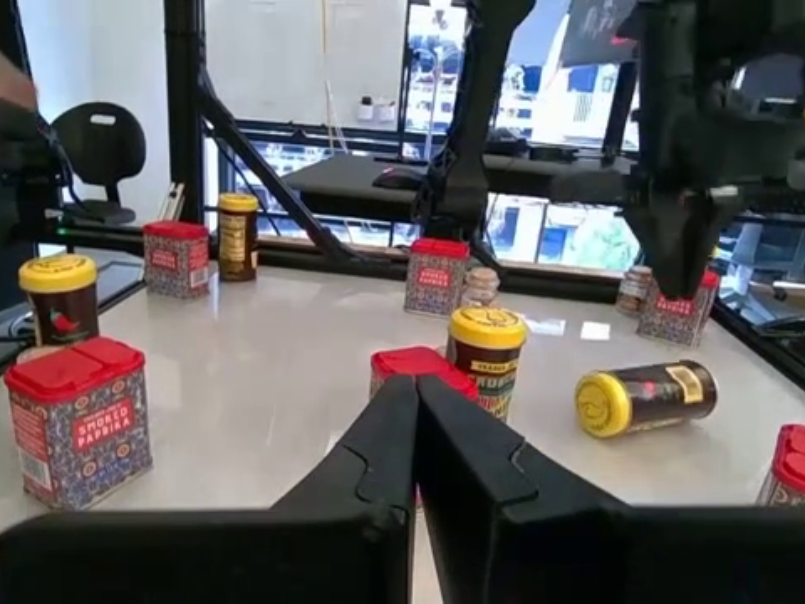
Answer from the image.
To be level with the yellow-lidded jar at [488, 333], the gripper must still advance 22 centimeters.
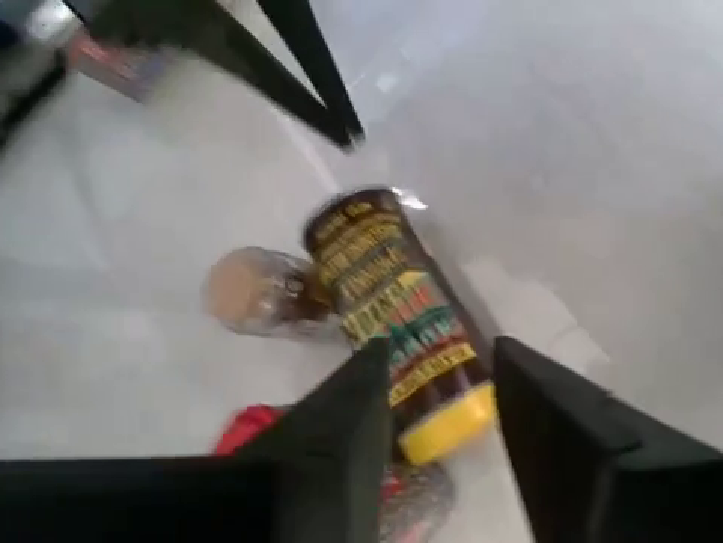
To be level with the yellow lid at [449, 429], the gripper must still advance 4 centimeters.
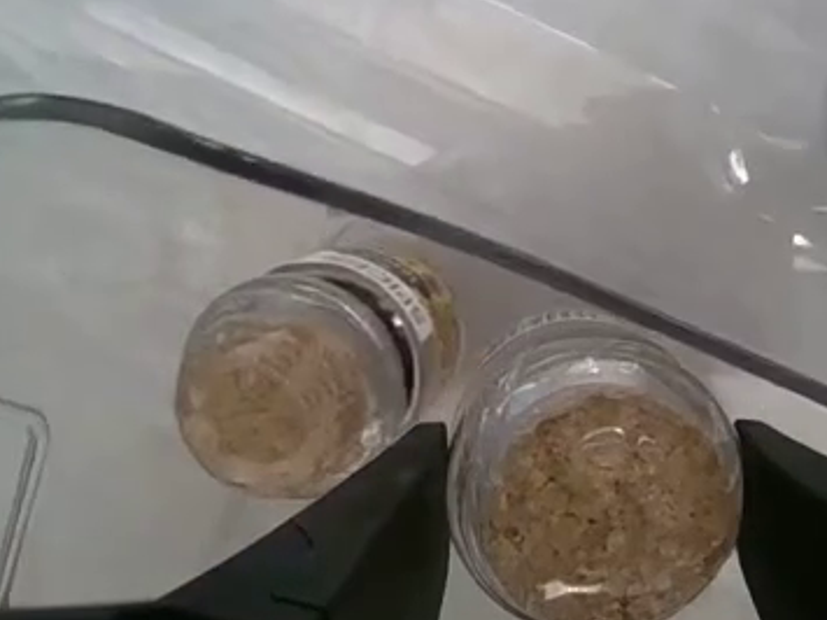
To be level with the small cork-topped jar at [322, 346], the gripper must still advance 2 centimeters.
